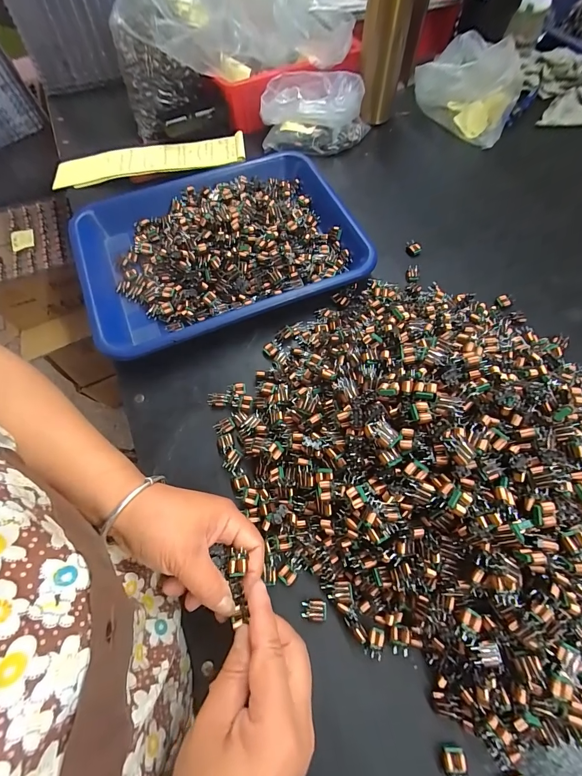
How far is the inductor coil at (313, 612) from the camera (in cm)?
27.9
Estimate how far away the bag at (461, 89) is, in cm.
53.7
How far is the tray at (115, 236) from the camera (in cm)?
43.2
